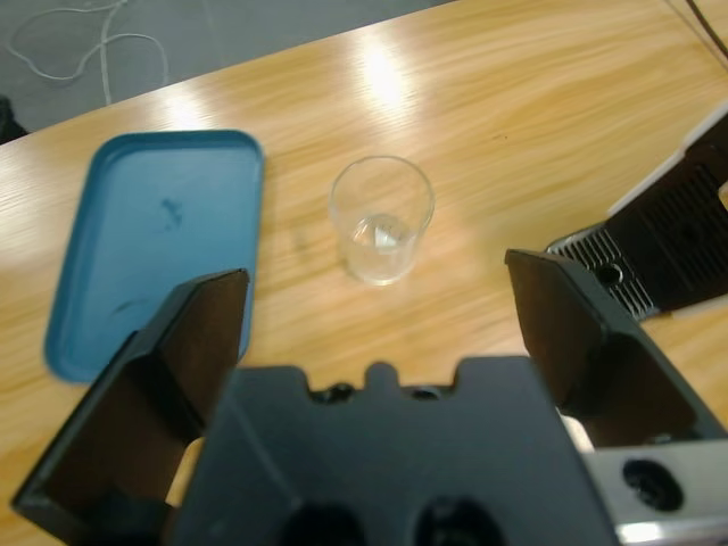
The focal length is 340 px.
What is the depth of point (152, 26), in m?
1.566
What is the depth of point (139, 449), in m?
0.070
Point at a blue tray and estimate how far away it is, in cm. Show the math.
Pixel: (167, 215)
Opposite edges: (67, 248), (254, 265)
Size in the image = sqrt((254 - 67)^2 + (265 - 248)^2) = 188 px
Actual size: about 17.4 cm
Distance from the camera = focal length * actual size / size in the image = 340 * 17.4 / 188 = 31.5 cm
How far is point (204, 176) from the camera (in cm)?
33.0
